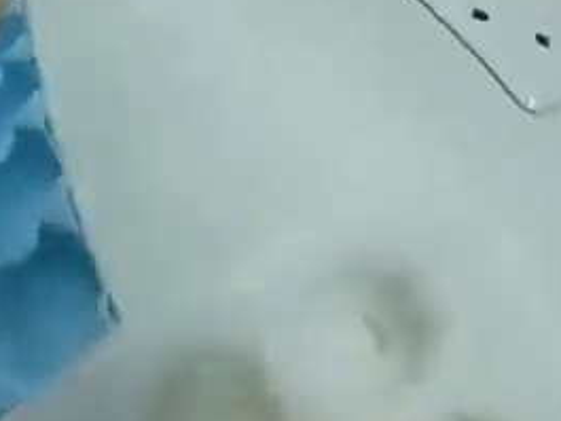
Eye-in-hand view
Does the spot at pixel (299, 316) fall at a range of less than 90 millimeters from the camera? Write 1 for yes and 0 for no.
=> 0
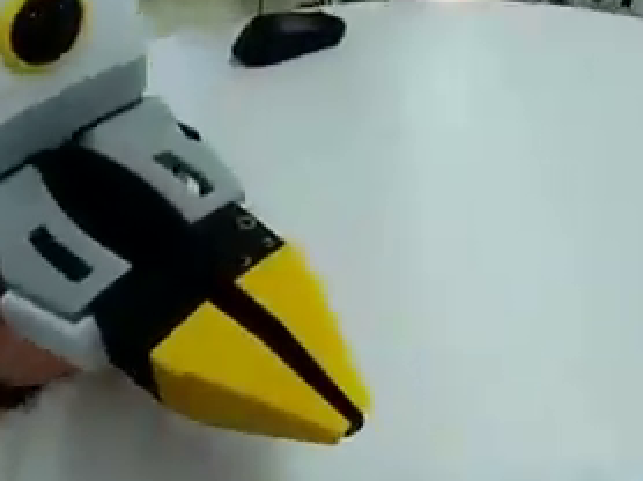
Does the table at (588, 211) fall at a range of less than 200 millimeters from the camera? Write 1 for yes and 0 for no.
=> 0
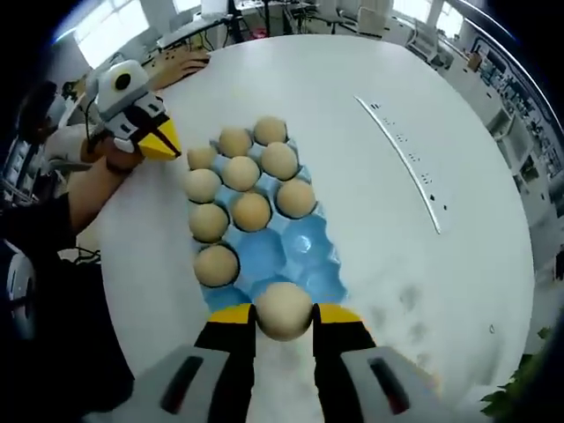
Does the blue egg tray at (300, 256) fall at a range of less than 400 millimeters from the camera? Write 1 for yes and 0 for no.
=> 1
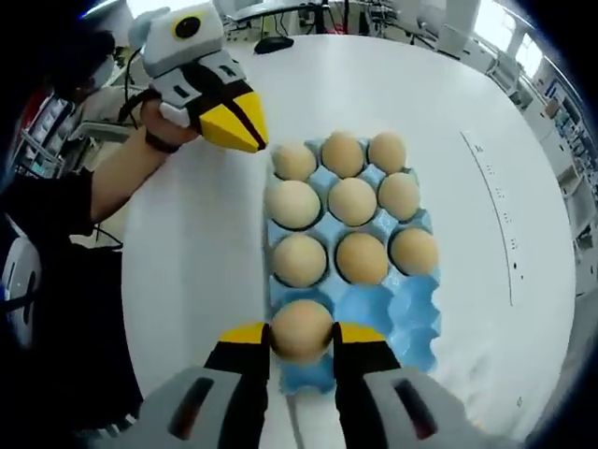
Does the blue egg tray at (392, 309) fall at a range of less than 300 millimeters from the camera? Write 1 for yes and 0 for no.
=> 1
